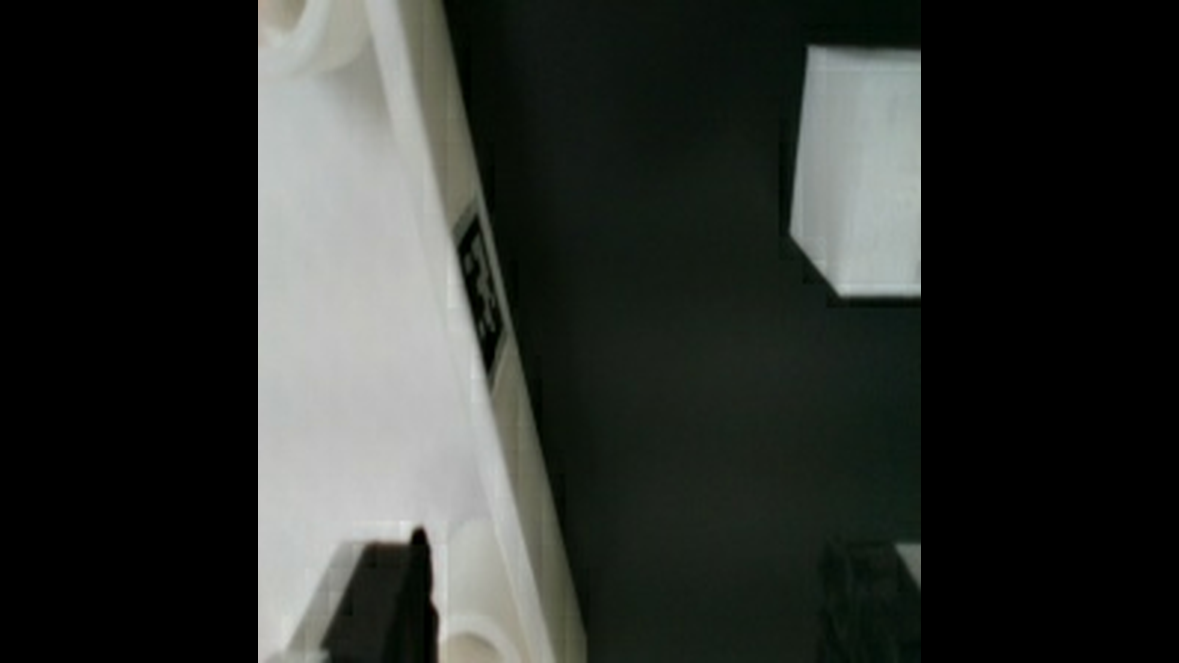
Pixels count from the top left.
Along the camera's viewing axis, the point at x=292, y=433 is 14.7 centimetres out.
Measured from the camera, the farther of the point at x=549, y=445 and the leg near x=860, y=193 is the point at x=549, y=445.
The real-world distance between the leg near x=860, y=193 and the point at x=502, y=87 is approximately 9.1 centimetres.
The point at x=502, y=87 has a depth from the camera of 12.8 centimetres.
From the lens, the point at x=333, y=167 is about 13.0 centimetres away.
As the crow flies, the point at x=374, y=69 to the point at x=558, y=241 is 5.5 centimetres.
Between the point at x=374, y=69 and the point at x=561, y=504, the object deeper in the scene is the point at x=561, y=504.
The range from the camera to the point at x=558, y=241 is 13.7 centimetres.
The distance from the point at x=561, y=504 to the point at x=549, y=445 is 1.3 centimetres.
